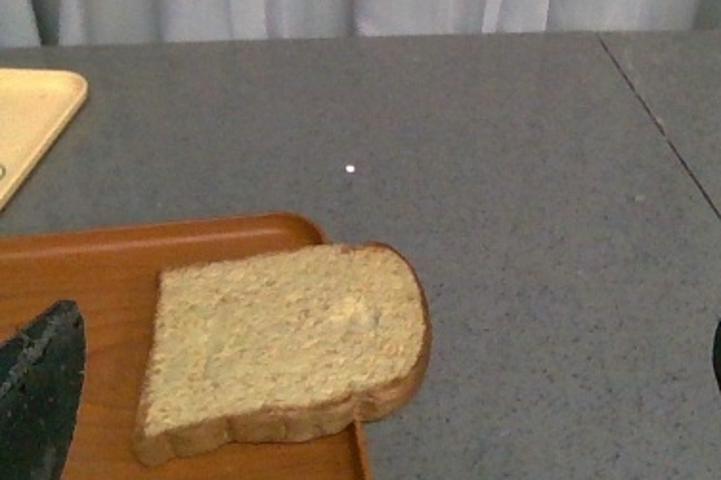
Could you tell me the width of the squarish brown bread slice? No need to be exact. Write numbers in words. Fourteen centimetres.
